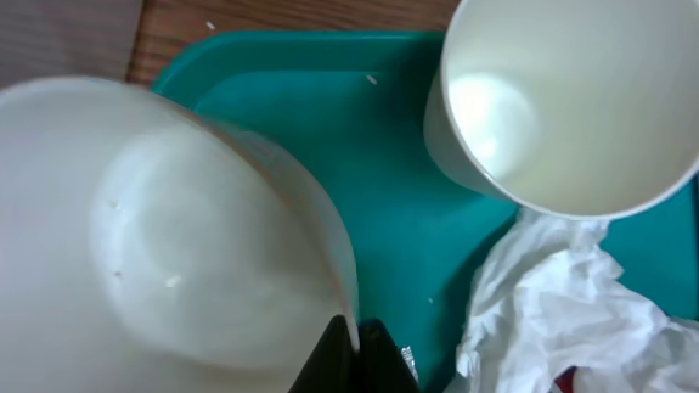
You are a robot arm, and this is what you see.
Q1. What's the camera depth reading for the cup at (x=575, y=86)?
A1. ~15.4 cm

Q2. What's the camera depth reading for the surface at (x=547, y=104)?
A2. ~17.4 cm

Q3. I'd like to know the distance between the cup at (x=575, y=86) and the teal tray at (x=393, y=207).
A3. ~9.1 cm

